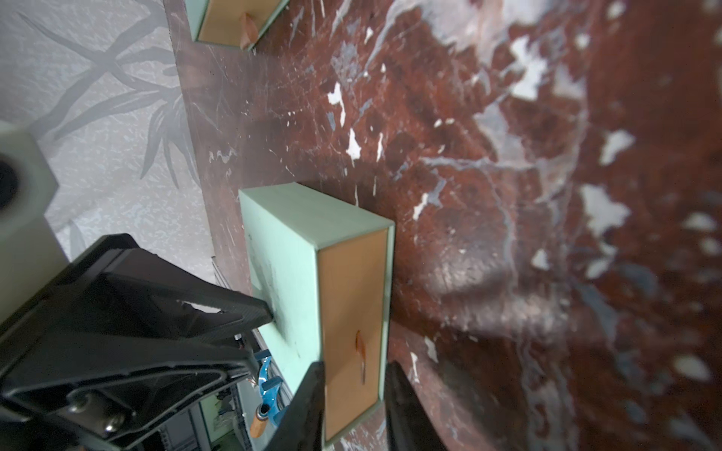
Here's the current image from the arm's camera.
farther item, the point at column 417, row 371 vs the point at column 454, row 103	the point at column 417, row 371
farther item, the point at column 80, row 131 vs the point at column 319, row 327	the point at column 80, row 131
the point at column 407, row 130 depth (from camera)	8.6cm
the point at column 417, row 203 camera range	8.8cm
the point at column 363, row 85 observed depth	9.8cm
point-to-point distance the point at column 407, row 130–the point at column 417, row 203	2.3cm
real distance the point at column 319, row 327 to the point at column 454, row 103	7.8cm
